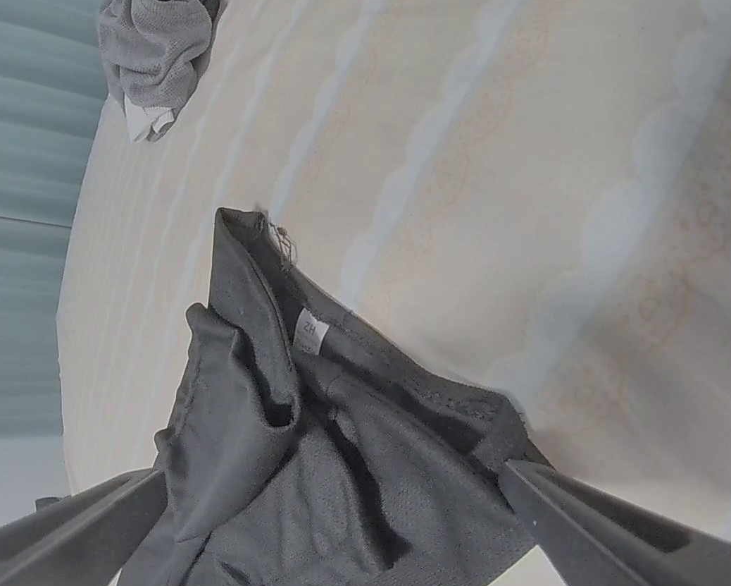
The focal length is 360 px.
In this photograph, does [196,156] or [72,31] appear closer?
[196,156]

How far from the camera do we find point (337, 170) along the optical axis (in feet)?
0.555

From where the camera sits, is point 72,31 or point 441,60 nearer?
point 441,60

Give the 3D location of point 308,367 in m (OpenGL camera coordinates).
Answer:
(-0.024, -0.032, -0.154)

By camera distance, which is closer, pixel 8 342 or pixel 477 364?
pixel 477 364

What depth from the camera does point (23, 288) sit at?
1323 millimetres

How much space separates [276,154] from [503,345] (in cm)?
16.6

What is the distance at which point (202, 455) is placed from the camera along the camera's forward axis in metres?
0.218

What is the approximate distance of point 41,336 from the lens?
1.532 m

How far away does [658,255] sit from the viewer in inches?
3.28

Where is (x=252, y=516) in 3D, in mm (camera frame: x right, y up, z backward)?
(-58, -120, -171)

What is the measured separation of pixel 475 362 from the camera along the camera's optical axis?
11.7 centimetres

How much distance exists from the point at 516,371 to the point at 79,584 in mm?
122

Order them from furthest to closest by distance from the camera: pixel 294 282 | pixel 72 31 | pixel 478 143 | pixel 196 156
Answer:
pixel 72 31, pixel 196 156, pixel 294 282, pixel 478 143

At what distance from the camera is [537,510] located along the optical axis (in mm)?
76

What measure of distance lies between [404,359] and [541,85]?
107mm

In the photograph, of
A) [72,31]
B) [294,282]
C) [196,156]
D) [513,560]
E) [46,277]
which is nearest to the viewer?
[513,560]

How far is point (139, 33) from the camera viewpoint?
0.282 meters

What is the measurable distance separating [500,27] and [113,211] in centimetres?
62.5

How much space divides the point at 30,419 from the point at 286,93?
2839mm

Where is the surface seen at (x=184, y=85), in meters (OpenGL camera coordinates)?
(-0.178, 0.211, -0.311)

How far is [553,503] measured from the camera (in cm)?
7.1

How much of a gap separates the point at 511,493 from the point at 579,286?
60 millimetres
